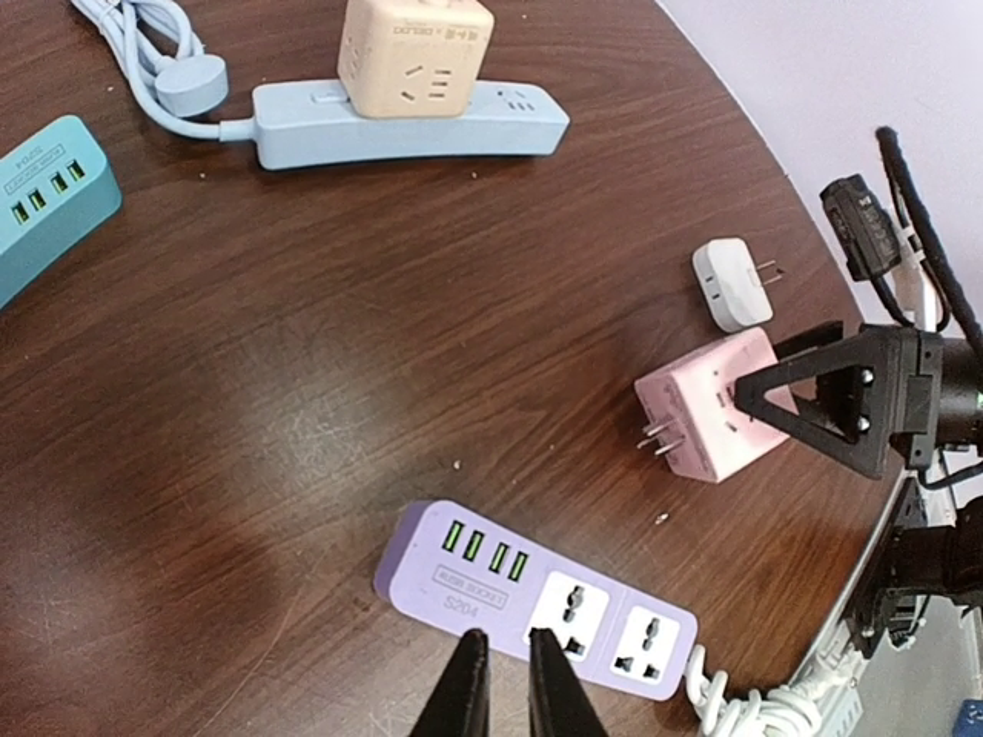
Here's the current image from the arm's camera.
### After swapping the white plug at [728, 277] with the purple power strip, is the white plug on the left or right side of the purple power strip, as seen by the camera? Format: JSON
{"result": "left"}

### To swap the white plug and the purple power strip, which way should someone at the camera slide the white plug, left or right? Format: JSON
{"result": "left"}

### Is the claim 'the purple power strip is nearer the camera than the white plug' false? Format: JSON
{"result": "no"}

